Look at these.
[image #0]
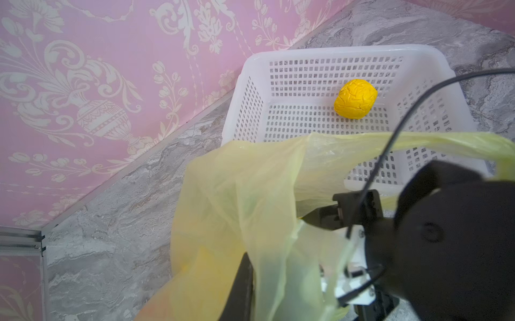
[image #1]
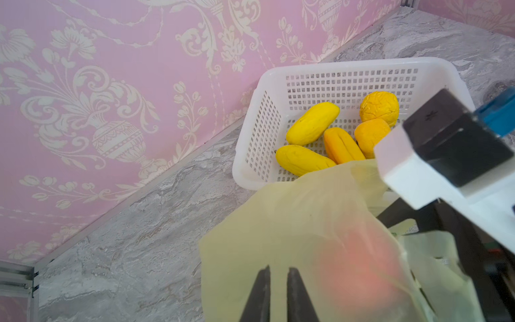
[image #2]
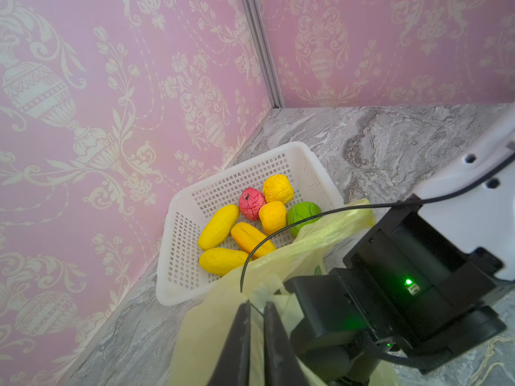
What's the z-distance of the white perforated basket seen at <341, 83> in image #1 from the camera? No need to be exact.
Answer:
It's 0.43m away.
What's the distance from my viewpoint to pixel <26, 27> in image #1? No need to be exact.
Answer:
Estimated at 0.32m.
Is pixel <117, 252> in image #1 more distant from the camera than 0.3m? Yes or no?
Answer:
yes
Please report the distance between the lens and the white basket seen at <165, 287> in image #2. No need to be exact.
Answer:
Looks like 0.38m.
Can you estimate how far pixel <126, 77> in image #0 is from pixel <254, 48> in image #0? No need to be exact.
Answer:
0.31m or so.
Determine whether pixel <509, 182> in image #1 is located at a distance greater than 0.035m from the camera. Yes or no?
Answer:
yes
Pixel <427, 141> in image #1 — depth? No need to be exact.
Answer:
Approximately 0.09m.
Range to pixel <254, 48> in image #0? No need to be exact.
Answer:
Estimated at 0.49m.
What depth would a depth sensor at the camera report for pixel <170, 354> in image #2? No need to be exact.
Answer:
0.41m, roughly.
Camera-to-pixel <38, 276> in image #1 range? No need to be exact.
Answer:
Around 0.52m.
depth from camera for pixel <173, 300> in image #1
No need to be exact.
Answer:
0.39m.
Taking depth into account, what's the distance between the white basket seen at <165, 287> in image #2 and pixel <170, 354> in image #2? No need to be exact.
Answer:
It's about 0.14m.
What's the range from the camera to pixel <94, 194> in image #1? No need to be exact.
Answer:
Looks like 0.51m.
